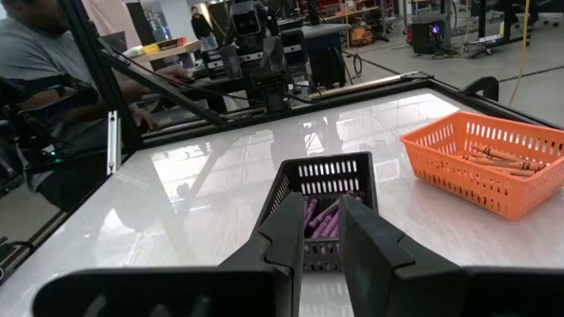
What distance is the surface at (102, 240) from the camera at (inches)? A rough figure will do. Don't use digits.
Seventeen inches
Give the 3D distance separating the surface at (206, 148) and the surface at (102, 240). Use inches. A rough figure will do. Don't use digits.
Twelve inches
Along the viewing direction, how far away is the surface at (237, 124) (inches)? A rough figure will do. Don't use digits.
Thirty inches
What is the Euclidean distance between the surface at (268, 235) and the surface at (253, 126) (inches)? A rough figure will do. Don't use digits.
Twenty-seven inches
Give the depth of the surface at (110, 157) relative to the camera. Use inches. A rough figure will do. Don't use digits.
Twenty-seven inches
If I'm looking through this camera, how far away is the surface at (268, 235) (inches)? A rough figure will do. Don't use digits.
Three inches
